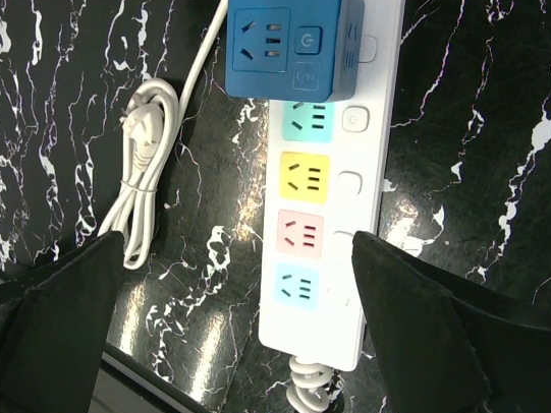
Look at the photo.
Say the robot moves its gripper 4.8 cm forward in the direction it's pointing. Would the fingertips end up short of where they'd be level with the blue plug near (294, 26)? yes
With the camera as the reference point, is the long white plastic power strip farther or closer than the blue plug? farther
quick one: in the image, would the blue plug go down or up to get to the long white plastic power strip? down
How should the gripper move laterally to line up with the long white plastic power strip: to the right or to the left? right
